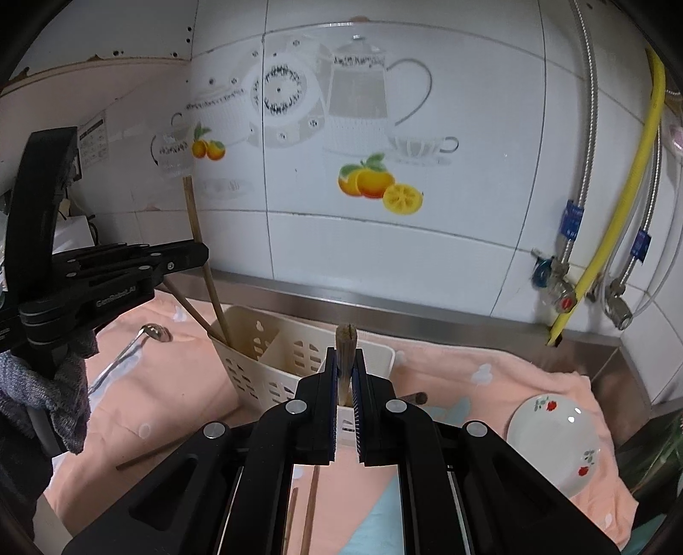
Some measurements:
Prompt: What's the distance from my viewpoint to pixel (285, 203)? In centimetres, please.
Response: About 32.3 centimetres

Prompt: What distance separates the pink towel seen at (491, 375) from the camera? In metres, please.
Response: About 0.347 metres

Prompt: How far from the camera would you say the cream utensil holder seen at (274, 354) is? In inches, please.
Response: About 11.4 inches

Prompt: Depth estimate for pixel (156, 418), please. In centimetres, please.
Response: About 28.6 centimetres

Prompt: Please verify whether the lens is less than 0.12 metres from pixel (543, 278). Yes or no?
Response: No

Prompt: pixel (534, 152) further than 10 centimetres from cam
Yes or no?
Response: Yes

